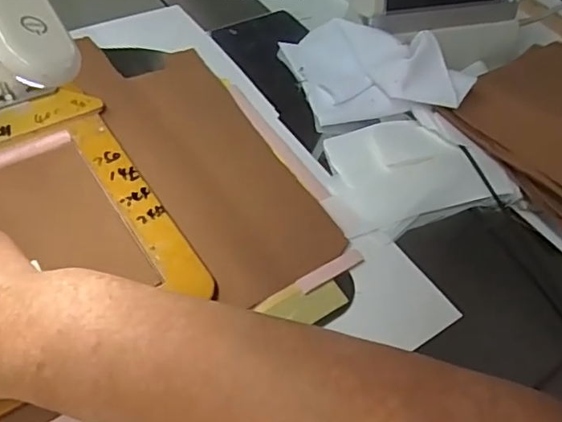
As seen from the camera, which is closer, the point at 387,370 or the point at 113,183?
the point at 387,370

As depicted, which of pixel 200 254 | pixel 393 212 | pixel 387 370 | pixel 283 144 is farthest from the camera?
pixel 283 144

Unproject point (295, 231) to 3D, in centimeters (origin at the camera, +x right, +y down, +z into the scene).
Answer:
(1.0, 1.3, 34.9)

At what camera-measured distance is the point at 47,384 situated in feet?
0.76

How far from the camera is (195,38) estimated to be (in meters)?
0.48

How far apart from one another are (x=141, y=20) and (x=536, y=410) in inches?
16.97

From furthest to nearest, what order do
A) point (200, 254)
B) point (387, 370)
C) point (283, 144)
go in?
point (283, 144), point (200, 254), point (387, 370)

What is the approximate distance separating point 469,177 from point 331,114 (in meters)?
0.12

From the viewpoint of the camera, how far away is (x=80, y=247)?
0.33 m

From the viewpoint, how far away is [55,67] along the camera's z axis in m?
0.20

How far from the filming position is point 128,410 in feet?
0.75

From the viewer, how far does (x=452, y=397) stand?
0.678 ft

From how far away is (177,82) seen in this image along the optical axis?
44.0 centimetres

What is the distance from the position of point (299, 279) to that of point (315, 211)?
55 mm

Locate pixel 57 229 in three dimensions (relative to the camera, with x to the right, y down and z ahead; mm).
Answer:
(-139, 11, 338)

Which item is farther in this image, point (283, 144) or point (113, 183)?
point (283, 144)

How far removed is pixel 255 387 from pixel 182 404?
3.1cm

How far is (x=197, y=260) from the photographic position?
1.086 feet

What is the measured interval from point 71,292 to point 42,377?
3.8 cm

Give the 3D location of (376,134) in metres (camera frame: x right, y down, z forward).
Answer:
(0.071, -0.057, 0.407)

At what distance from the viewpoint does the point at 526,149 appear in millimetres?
400

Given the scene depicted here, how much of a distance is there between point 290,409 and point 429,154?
0.759 ft

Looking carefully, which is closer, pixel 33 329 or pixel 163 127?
pixel 33 329
